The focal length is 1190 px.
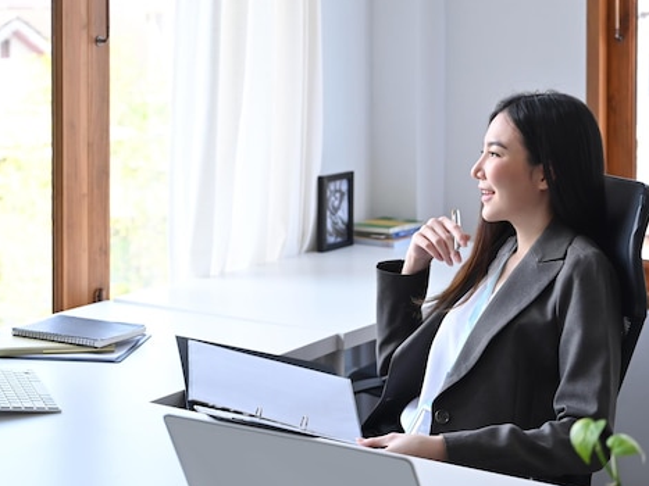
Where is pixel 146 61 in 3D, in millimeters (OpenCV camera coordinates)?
(-471, -481, 3161)

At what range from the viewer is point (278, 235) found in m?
3.48

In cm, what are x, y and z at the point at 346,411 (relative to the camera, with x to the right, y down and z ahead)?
(4, 28, 199)

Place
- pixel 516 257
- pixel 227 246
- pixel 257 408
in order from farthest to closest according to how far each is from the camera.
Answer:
pixel 227 246 > pixel 516 257 > pixel 257 408

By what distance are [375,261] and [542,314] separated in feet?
4.72

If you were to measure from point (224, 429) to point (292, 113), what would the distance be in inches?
91.6

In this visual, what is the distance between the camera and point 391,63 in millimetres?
3870

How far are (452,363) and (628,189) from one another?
17.8 inches

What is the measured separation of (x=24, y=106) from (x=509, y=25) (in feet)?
5.22

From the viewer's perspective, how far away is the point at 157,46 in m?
3.19

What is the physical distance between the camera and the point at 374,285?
10.5 ft

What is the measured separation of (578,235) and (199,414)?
0.75 meters

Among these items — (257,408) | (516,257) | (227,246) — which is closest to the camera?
(257,408)

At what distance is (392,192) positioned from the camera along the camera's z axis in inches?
155

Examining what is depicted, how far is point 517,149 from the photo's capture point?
7.18ft

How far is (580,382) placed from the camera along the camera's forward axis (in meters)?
1.96

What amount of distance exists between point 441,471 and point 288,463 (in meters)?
0.59

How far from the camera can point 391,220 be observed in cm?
391

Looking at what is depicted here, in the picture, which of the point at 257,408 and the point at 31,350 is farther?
the point at 31,350

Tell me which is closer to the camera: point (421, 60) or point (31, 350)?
point (31, 350)

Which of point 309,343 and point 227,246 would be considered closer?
point 309,343

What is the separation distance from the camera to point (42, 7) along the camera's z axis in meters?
2.89

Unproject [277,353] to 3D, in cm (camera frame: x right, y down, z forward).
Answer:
(-10, 23, 246)
